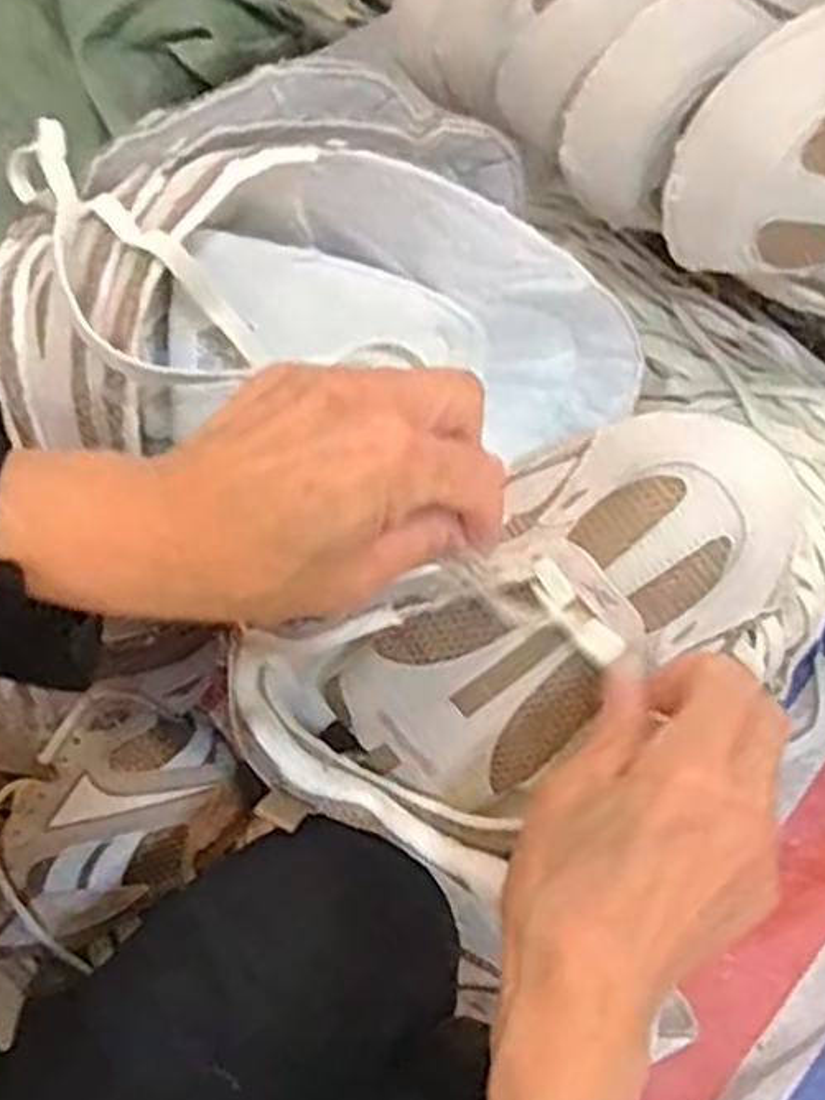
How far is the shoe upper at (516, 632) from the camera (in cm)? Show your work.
Opposite edges: (706, 417), (315, 811)
Actual size ≈ 21.6 cm
Size in pixels = √((706 − 315)² + (811 − 417)²) = 555 px
Focal length ≈ 1010 px
Distance = focal length × actual size / size in pixels = 1010 × 21.6 / 555 = 39.3 cm
